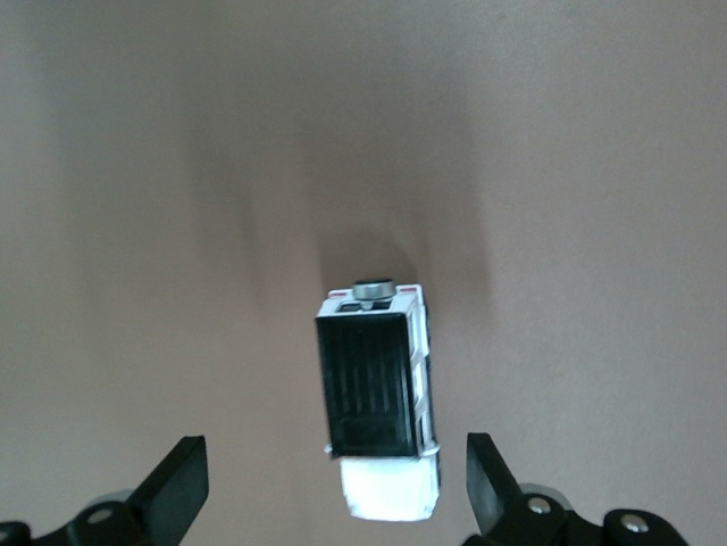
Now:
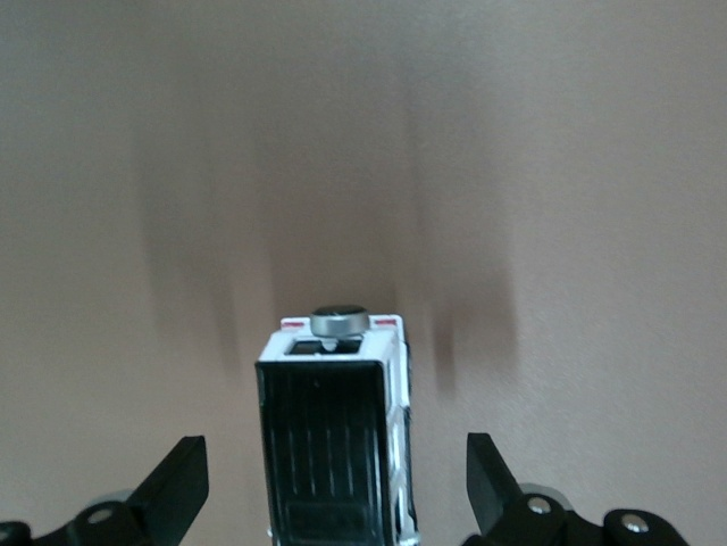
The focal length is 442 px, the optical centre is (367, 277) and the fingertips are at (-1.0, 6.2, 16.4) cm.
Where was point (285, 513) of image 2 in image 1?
[339, 427]
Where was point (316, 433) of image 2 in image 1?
[360, 367]
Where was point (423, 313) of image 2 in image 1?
[436, 282]
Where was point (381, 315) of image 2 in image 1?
[404, 285]
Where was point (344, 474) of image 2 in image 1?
[381, 396]
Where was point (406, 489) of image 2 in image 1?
[427, 415]
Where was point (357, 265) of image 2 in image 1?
[385, 247]
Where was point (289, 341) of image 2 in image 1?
[337, 304]
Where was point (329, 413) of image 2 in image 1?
[369, 352]
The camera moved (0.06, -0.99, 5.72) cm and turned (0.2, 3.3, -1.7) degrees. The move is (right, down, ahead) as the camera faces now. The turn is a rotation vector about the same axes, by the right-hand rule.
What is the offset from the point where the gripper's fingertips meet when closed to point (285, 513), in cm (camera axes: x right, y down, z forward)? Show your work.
Same point in image 1: (339, 427)
Lens distortion: small
Without the rotation = (339, 427) rotated by (-0.2, -3.3, 1.7) degrees = (309, 428)
Shift in y = 428 - 513 = -85 px
Pixels from centre = 428 - 277 = 151 px
Depth = (focal length * move down - pixels from centre * move ahead) / shift = (442 * (-0.99) - 151 * 5.72) / (-85) = (-437.58 - 863.72) / (-85) = -1301.3 / (-85) = 15.3 cm
Right of the camera = (x - centre x) * depth / focal length = (285 - 367) * 15.3 / 442 = -2.8 cm
Down from the camera = (y - centre y) * depth / focal length = (513 - 277) * 15.3 / 442 = 8.2 cm
Offset = (right, down, depth) - fingertips = (-2.8, 8.2, 15.3) - (-1.0, 6.2, 16.4) = (-1.8, 2.0, -1.1) cm
If I closed now, would that point be between the fingertips? no
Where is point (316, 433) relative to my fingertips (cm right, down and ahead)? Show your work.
Same point in image 1: (360, 367)
Lens distortion: small
Without the rotation = (360, 367) rotated by (-0.2, -3.3, 1.7) degrees = (332, 368)
Shift in y = 368 - 433 = -65 px
Pixels from centre = 368 - 277 = 91 px
Depth = (focal length * move down - pixels from centre * move ahead) / shift = (442 * (-0.99) - 91 * 5.72) / (-65) = (-437.58 - 520.52) / (-65) = -958.1 / (-65) = 14.7 cm
Right of the camera = (x - centre x) * depth / focal length = (316 - 367) * 14.7 / 442 = -1.7 cm
Down from the camera = (y - centre y) * depth / focal length = (433 - 277) * 14.7 / 442 = 5.2 cm
Offset = (right, down, depth) - fingertips = (-1.7, 5.2, 14.7) - (-1.0, 6.2, 16.4) = (-0.7, -1.0, -1.7) cm
If I closed now, would that point be between the fingertips? maybe
